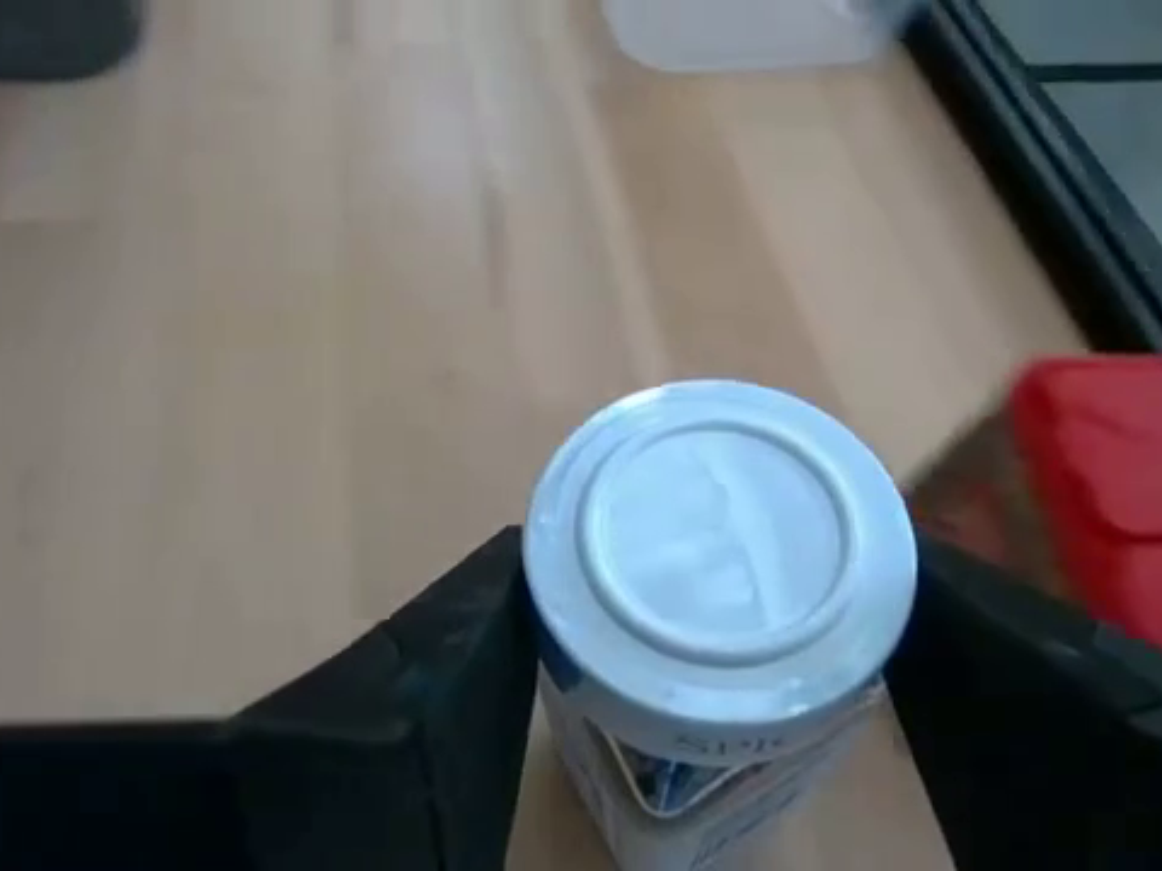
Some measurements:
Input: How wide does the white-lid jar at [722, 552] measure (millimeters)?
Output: In reality, the white-lid jar at [722, 552] is 41 mm wide.
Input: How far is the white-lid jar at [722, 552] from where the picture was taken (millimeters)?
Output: The camera depth at the white-lid jar at [722, 552] is 83 mm.
